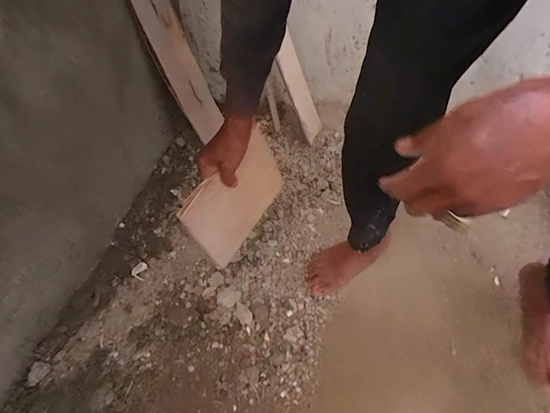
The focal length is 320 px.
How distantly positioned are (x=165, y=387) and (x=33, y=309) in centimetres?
28.0

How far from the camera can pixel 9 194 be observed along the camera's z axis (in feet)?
1.722

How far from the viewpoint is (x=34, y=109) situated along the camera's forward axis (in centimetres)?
59.7

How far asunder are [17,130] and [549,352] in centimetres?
106.9

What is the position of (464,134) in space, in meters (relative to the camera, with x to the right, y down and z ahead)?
(0.132, -0.050, 0.223)

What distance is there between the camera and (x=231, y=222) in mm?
587

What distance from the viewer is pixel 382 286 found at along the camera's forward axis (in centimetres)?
75.7

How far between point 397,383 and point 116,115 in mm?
883

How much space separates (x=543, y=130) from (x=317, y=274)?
0.565 metres

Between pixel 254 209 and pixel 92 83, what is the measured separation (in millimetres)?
457

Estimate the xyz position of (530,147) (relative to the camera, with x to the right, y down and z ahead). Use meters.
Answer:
(0.160, -0.037, 0.201)

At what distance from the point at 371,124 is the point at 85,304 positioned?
65.9cm

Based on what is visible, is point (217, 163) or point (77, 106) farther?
point (77, 106)

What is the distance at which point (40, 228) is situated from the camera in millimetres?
598

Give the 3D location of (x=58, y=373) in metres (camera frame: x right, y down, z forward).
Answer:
(-0.399, 0.307, 0.595)

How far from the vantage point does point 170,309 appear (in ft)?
2.250

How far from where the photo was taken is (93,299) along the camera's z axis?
681mm

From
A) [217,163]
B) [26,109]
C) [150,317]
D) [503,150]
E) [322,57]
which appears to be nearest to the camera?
[503,150]

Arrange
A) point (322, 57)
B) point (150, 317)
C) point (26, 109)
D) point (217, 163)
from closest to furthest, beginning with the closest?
point (217, 163), point (26, 109), point (150, 317), point (322, 57)

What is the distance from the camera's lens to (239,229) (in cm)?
60.7

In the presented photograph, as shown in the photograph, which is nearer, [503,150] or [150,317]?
[503,150]

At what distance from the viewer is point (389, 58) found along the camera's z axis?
407 mm

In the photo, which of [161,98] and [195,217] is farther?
[161,98]
